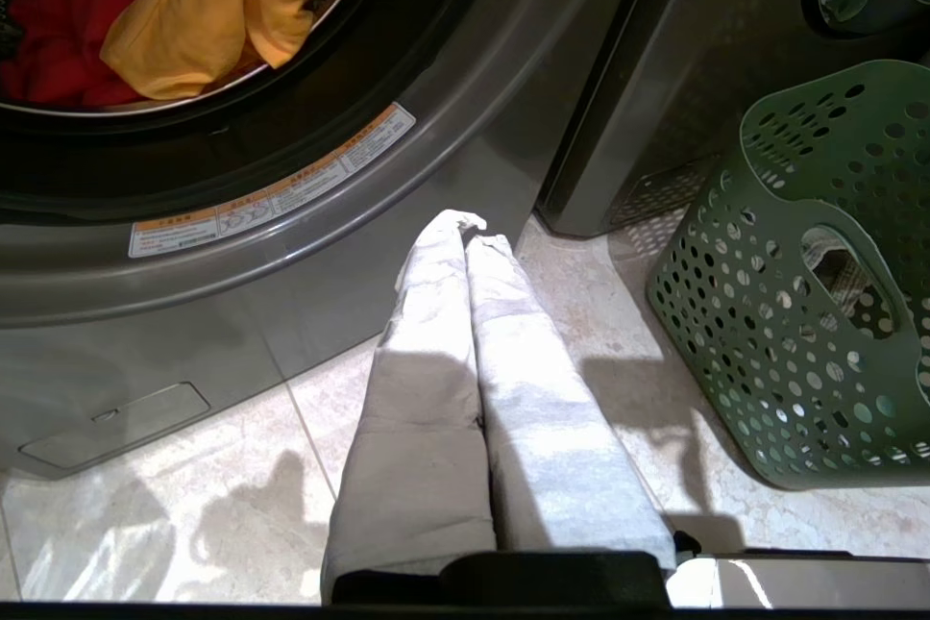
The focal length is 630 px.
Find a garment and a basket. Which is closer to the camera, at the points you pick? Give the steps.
Garment: pixel (219, 6), depth: about 40.4 cm
Basket: pixel (800, 227), depth: about 49.5 cm
Compare the depths: 40.4 < 49.5
Closer to the camera: garment
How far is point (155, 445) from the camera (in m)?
0.685
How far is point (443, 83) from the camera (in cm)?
46.2
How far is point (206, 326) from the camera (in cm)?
49.8
